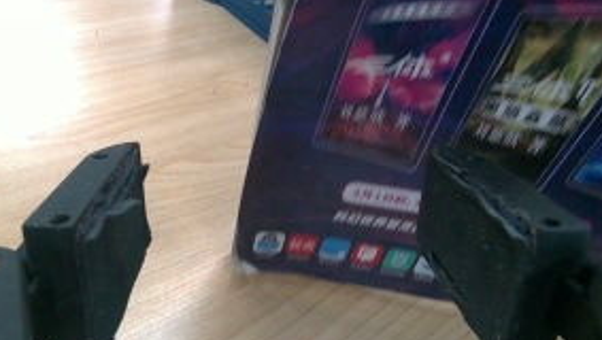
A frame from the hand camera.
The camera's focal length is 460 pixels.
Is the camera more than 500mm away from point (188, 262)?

No.

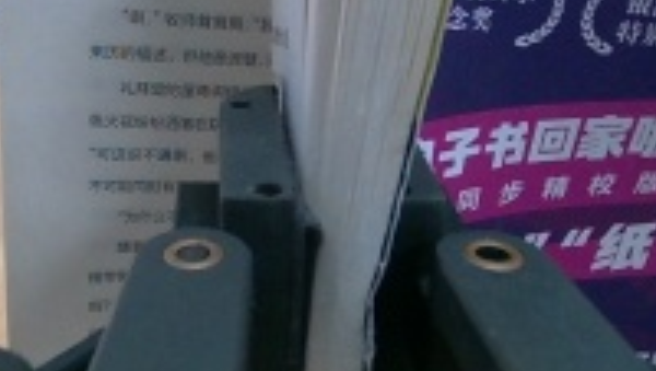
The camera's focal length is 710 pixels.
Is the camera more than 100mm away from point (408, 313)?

No.

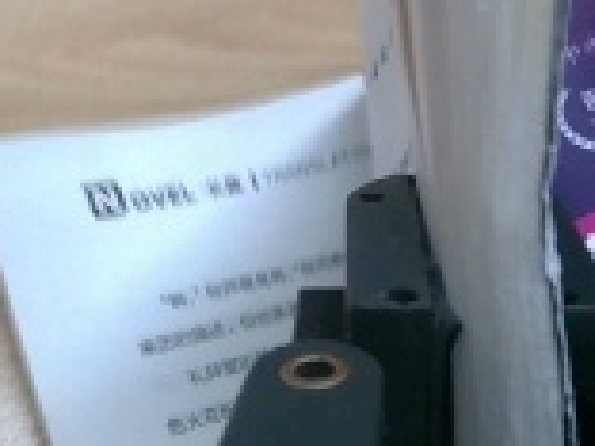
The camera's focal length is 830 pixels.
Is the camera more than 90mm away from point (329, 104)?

Yes.

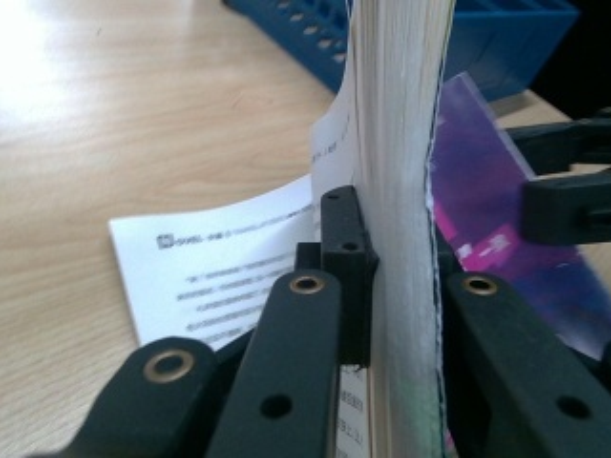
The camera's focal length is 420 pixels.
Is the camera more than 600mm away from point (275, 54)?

No.

